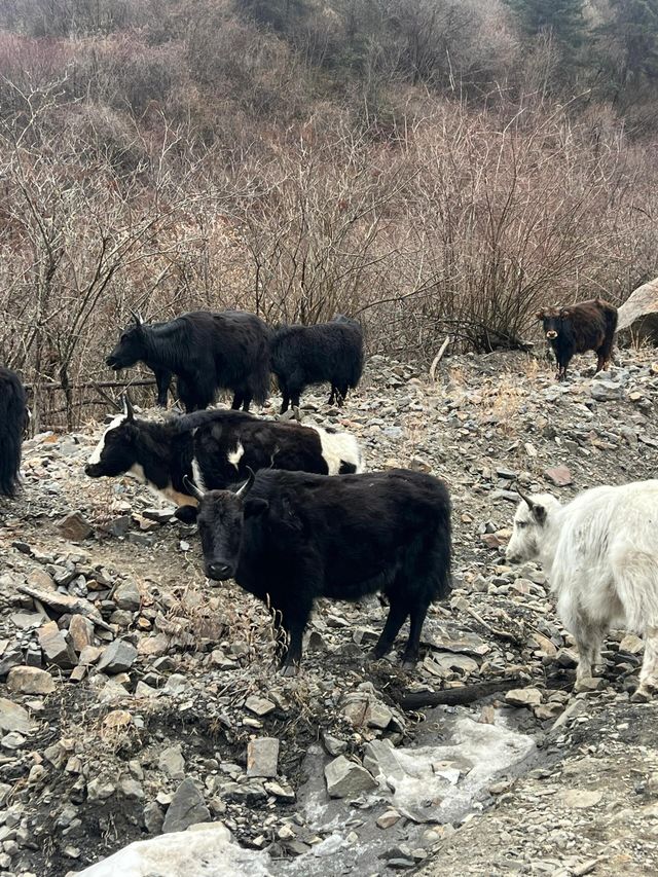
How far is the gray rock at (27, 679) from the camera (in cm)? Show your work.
Edge pixels: (6, 680), (55, 683)
Real size ≈ 26.7 cm
Apparent size = √((55 − 6)² + (683 − 680)²) = 49 px
Focal length ≈ 920 px
Distance from the camera = focal length × real size ÷ apparent size = 920 × 26.7 ÷ 49 = 501.3 cm
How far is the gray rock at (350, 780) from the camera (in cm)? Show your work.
Edge pixels: (324, 780), (375, 780)
Real size ≈ 25.0 cm
Apparent size = 375 − 324 = 51 px
Distance from the camera = focal length × real size ÷ apparent size = 920 × 25.0 ÷ 51 = 451.0 cm
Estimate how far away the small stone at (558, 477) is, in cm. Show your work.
Edge pixels: (543, 475), (571, 475)
Real size ≈ 27.1 cm
Apparent size = 571 − 543 = 28 px
Distance from the camera = focal length × real size ÷ apparent size = 920 × 27.1 ÷ 28 = 890.4 cm
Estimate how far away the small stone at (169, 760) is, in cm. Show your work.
Edge pixels: (173, 746), (173, 779)
Real size ≈ 16.6 cm
Apparent size = 779 − 746 = 33 px
Distance from the camera = focal length × real size ÷ apparent size = 920 × 16.6 ÷ 33 = 462.8 cm
